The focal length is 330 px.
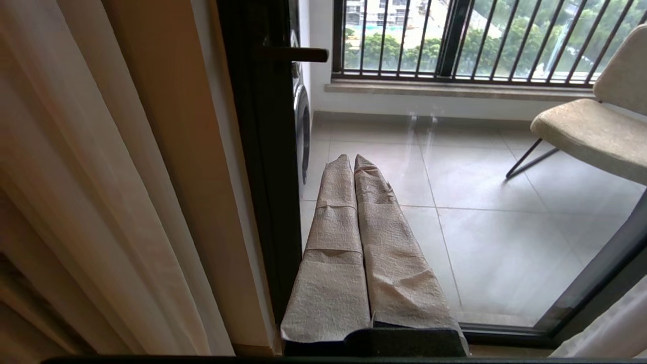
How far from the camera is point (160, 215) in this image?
566mm

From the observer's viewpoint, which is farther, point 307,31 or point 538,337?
point 307,31

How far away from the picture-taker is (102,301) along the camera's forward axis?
0.682 m

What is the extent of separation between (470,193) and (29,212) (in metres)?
1.684

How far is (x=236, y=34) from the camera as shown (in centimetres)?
51.7

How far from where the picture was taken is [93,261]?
545mm

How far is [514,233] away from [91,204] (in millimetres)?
1617

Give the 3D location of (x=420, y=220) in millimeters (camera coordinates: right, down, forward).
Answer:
(458, 138, 1571)

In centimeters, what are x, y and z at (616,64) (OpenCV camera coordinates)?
(141.6, -61.6, 158.2)

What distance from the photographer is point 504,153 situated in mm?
1893

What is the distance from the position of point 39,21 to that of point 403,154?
170.3cm

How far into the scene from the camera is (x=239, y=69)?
21.79 inches

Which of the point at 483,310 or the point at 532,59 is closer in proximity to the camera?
the point at 483,310

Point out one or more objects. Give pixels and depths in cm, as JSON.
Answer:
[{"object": "black handle", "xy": [295, 54], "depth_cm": 47.7}]

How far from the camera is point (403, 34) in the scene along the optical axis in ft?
6.257

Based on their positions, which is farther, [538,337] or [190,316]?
[538,337]

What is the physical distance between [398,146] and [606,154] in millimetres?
943

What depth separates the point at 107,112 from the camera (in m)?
0.435
